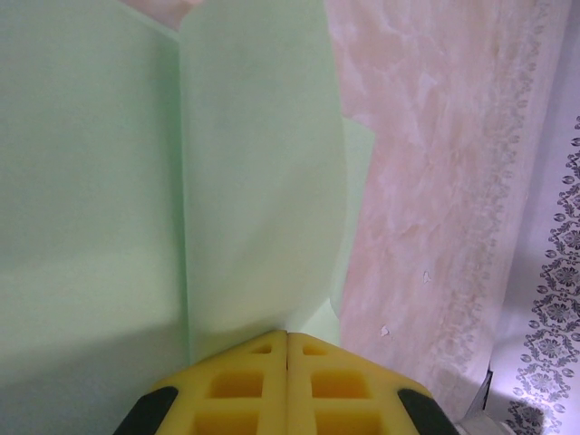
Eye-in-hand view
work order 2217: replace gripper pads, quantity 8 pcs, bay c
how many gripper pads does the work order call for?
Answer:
8 pcs
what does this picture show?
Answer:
it's a close-up of pale green folded paper on a pinkish marbled surface, with a yellow gripper at the bottom edge.
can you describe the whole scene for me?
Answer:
a piece of light green paper with folds in it fills much of the view, lying over a pink, marble-patterned surface. yellow gripper fingers with dark parts on the sides poke in from the bottom. along the right there's a pale area with a dark floral pattern.
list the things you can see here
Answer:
pale green folded paper, yellow gripper fingers, a pink marbled surface and a strip of dark floral pattern.
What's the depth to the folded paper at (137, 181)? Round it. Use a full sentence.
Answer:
The z-distance from the camera to the folded paper at (137, 181) is 6cm.
